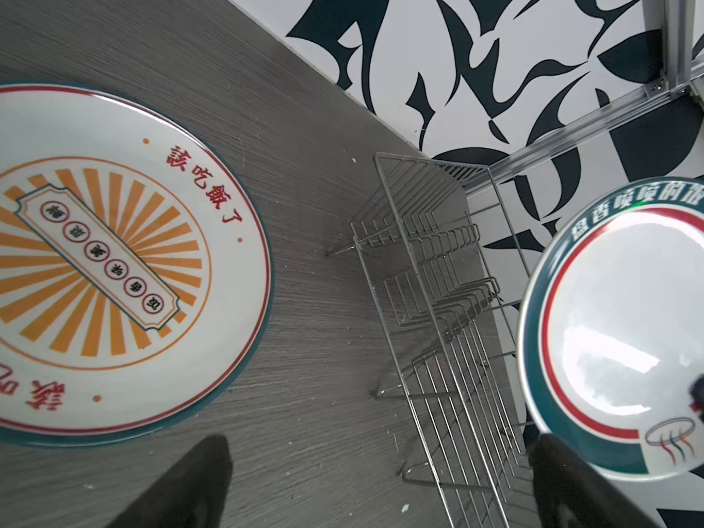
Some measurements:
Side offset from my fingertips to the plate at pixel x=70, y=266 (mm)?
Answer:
Close to 175 millimetres left.
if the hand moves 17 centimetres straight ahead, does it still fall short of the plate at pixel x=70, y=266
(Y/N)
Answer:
N
